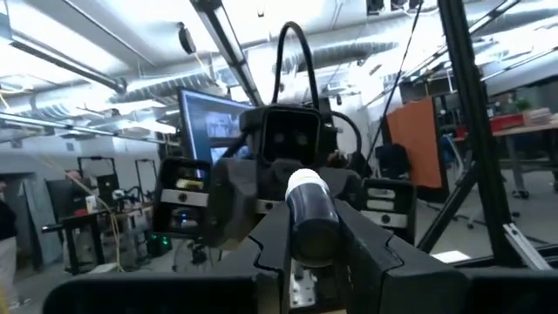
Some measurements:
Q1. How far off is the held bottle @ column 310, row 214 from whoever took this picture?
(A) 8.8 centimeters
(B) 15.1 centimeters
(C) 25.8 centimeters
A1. (A)

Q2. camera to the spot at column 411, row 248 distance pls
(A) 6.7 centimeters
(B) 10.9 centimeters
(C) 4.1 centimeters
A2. (A)

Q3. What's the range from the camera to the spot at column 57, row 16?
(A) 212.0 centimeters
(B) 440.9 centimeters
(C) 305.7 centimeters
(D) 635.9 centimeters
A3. (C)

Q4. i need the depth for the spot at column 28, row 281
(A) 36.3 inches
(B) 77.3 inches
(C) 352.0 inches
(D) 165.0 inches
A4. (D)

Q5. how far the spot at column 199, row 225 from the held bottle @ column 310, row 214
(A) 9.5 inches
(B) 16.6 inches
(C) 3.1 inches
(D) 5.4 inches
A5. (D)

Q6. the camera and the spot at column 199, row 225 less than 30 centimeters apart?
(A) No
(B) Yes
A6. (B)

